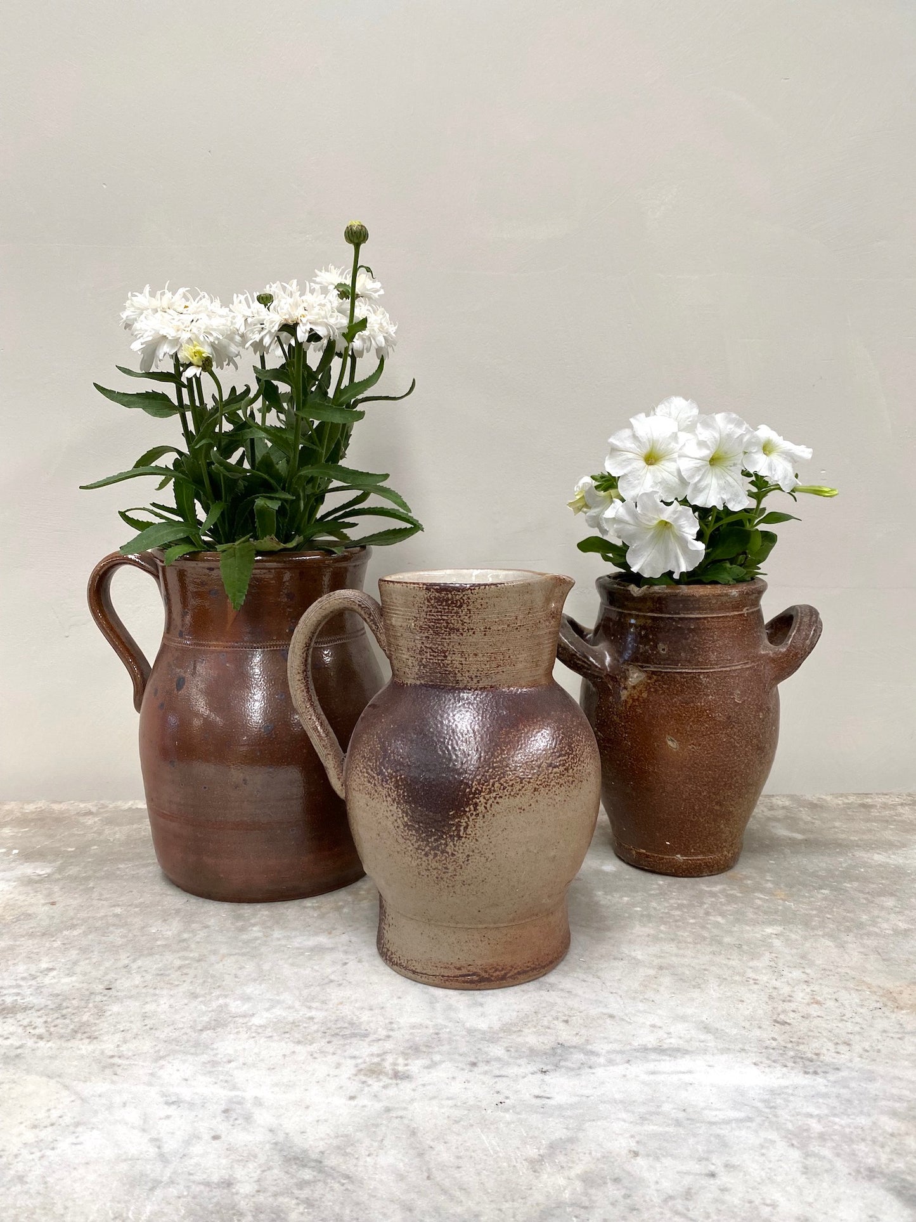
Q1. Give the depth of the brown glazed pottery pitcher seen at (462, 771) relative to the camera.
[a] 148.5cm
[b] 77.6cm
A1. b

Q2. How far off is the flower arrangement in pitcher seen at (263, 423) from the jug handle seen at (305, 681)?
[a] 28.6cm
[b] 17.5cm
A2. b

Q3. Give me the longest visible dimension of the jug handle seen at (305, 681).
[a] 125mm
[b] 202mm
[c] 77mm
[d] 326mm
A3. a

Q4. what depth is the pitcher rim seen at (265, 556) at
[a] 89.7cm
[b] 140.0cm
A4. a

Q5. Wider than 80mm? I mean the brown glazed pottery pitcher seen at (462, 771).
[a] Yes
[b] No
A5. a

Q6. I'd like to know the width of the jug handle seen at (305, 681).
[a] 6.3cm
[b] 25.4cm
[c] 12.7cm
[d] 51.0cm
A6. a

